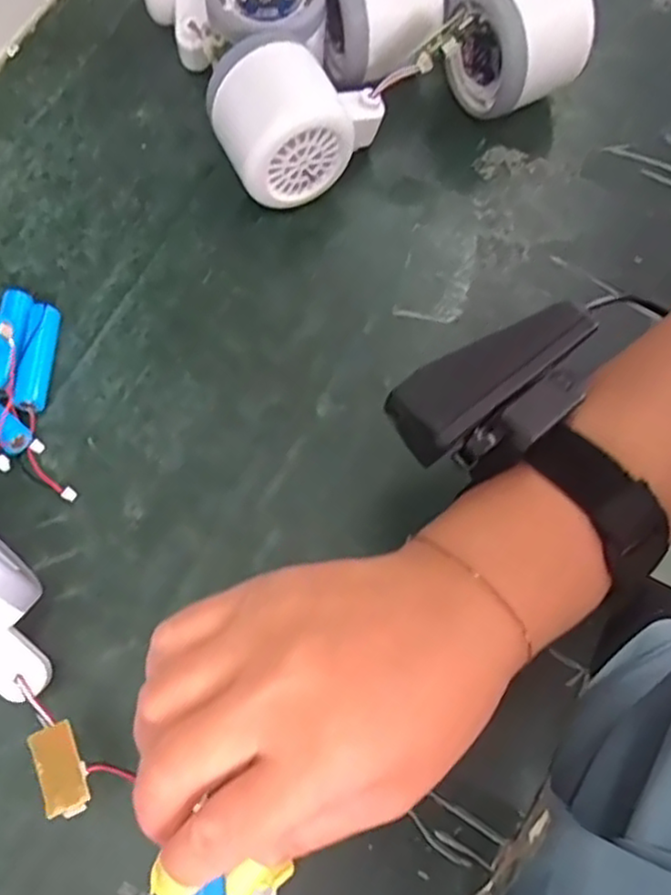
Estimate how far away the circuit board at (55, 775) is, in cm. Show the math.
Edges: (50, 725), (72, 817)
Physical size ≈ 3.3 cm
Size in the image = sqrt((72 - 50)^2 + (817 - 725)^2) = 95 px
Focal length ≈ 690 px
Distance = focal length * physical size / size in the image = 690 * 3.3 / 95 = 24.0 cm
